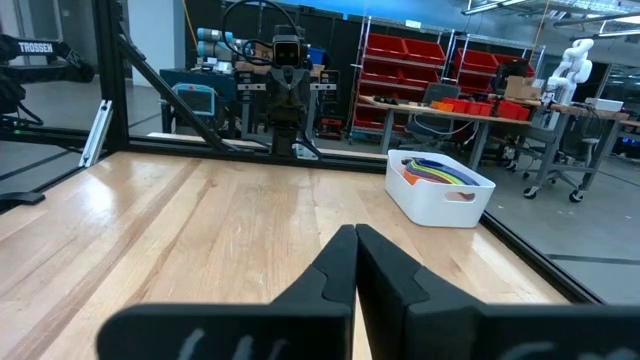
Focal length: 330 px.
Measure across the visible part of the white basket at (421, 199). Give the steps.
True size ≈ 18.7 cm
Edge pixels: (385, 185), (490, 195)
Size in pixels = sqrt((490 - 385)^2 + (195 - 185)^2) = 105 px
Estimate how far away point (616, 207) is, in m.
3.296
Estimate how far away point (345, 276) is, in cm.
6.9
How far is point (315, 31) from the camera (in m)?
3.605
